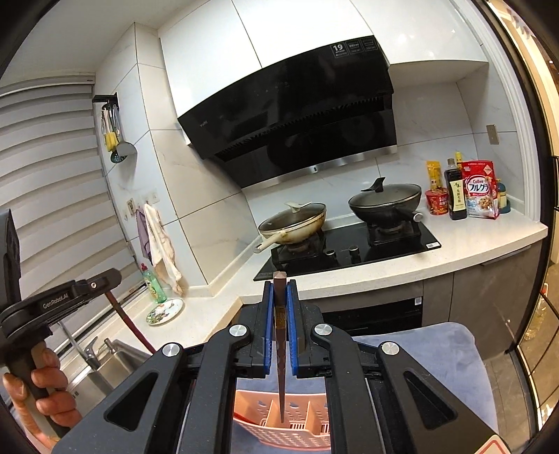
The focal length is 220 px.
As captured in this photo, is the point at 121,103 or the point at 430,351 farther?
the point at 121,103

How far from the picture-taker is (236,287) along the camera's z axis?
0.888 m

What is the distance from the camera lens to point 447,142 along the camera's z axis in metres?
0.836

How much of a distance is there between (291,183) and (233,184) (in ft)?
1.088

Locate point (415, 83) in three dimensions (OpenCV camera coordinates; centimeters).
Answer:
(69.3, -77.7, 74.7)

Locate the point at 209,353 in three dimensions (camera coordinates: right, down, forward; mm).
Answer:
(-24, 40, 62)

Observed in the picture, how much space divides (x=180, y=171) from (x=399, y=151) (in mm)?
1075

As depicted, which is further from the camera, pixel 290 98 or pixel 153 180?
pixel 153 180

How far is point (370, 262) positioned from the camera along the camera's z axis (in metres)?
0.718

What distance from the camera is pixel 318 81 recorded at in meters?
0.639

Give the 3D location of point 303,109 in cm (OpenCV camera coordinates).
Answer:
(8.8, -48.3, 73.3)

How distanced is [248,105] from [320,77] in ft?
0.984

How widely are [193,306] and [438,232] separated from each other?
3.493ft

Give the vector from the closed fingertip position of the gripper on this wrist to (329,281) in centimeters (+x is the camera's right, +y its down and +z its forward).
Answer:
(16.2, 12.1, 57.7)

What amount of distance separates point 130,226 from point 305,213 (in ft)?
2.877

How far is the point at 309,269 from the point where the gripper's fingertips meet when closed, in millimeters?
720

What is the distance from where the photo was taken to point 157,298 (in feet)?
3.103

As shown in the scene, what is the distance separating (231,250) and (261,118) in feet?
2.116

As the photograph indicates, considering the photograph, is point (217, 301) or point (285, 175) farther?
point (285, 175)

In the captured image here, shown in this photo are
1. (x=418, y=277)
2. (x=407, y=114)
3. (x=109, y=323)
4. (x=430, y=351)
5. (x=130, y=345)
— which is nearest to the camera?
(x=430, y=351)

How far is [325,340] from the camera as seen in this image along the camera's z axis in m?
0.070

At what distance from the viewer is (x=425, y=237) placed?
2.300 feet

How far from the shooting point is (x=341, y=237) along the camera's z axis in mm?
1021

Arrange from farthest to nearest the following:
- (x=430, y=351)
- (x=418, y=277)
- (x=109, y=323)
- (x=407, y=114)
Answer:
(x=407, y=114), (x=109, y=323), (x=418, y=277), (x=430, y=351)

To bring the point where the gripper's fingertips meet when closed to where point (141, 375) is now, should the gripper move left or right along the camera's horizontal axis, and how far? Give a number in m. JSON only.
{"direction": "left", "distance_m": 0.046}

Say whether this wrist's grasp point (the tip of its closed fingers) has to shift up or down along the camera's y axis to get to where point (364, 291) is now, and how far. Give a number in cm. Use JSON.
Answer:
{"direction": "down", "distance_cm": 14.9}

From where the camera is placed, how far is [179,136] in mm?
849
